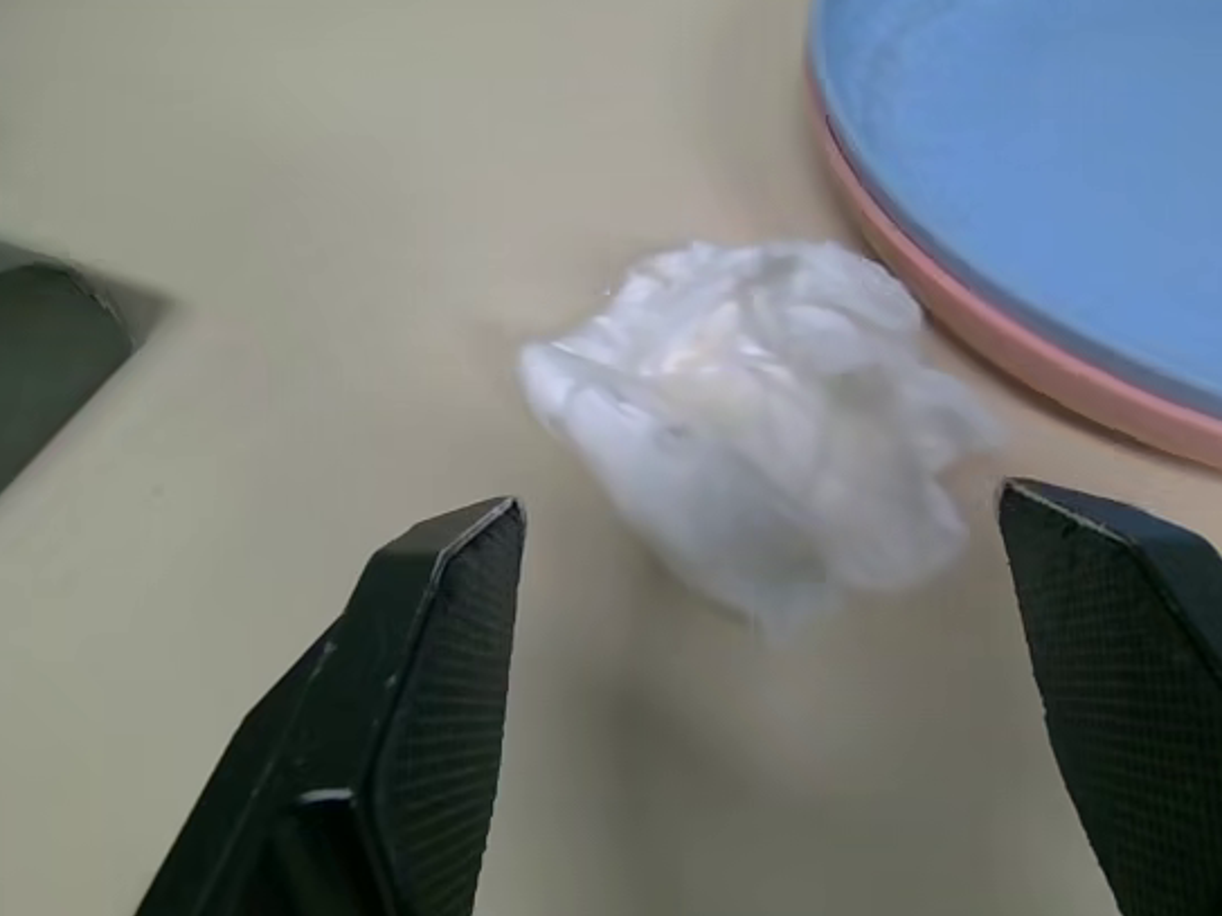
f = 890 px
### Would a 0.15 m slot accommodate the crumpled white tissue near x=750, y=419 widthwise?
Yes

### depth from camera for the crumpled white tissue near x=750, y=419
15.2 cm

